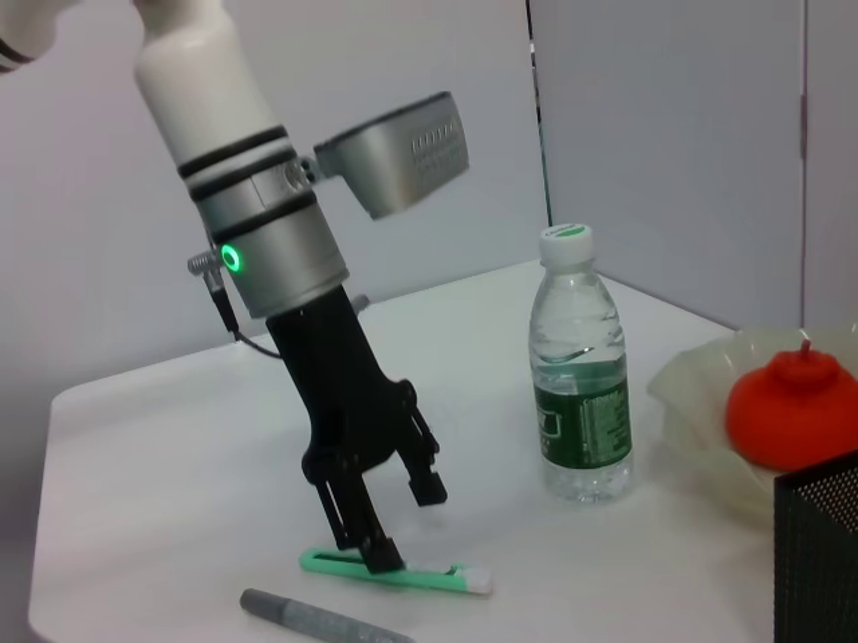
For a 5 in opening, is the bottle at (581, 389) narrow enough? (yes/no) Yes
